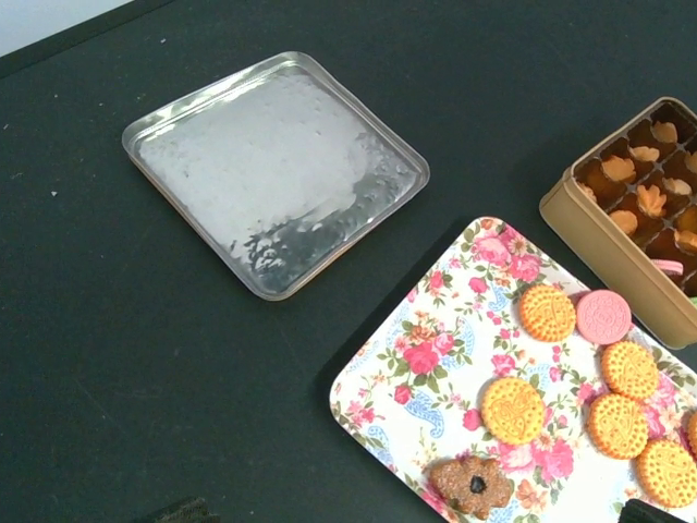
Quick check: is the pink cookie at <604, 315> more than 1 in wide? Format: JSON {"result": true}
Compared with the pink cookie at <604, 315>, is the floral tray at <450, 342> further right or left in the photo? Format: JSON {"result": "left"}
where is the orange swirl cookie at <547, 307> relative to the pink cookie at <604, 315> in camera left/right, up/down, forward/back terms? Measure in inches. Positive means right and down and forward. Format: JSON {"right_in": -1.9, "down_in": -0.3, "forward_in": -0.2}
